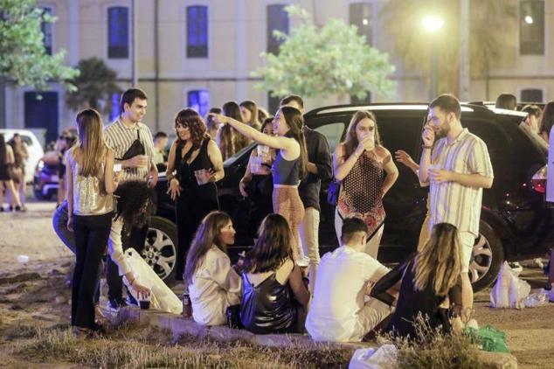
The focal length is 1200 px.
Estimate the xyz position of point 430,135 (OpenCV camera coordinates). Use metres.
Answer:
(1.14, -0.37, 8.90)

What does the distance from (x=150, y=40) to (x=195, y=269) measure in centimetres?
4027

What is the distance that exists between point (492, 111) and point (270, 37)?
121ft

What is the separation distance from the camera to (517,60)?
1809 inches

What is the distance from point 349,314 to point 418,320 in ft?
2.20

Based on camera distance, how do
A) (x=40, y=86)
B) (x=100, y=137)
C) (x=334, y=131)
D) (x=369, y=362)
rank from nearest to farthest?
(x=369, y=362) → (x=100, y=137) → (x=334, y=131) → (x=40, y=86)

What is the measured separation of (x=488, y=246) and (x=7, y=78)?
37353 millimetres

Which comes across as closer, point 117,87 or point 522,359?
point 522,359

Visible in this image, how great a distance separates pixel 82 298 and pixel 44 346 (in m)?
0.66

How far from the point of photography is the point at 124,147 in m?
10.4

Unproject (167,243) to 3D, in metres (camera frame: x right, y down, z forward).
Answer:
(-1.13, 0.61, 12.34)

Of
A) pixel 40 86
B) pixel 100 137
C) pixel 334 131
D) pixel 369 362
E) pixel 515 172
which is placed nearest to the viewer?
pixel 369 362

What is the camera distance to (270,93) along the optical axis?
4775cm

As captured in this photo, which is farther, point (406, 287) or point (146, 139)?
point (146, 139)

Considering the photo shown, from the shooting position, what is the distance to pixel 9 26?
137 feet

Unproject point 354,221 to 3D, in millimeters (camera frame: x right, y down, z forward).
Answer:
(552, 265, 8547)

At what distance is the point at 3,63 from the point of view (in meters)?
42.3

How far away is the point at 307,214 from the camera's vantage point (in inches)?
415

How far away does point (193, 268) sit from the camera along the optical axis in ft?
30.6

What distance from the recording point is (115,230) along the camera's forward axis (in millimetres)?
10359

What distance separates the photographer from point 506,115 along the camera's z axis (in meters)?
11.9

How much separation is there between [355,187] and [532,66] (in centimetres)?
3772

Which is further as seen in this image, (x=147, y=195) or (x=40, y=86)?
(x=40, y=86)
